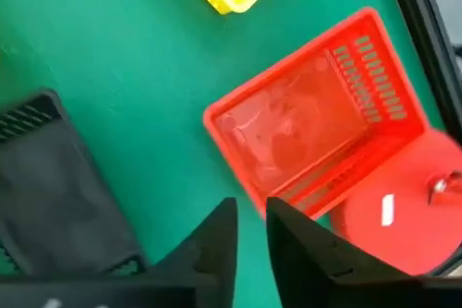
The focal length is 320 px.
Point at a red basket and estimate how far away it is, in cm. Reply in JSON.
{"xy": [307, 128], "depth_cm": 27.5}
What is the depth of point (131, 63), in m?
0.240
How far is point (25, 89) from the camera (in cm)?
22.7
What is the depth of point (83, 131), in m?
0.239
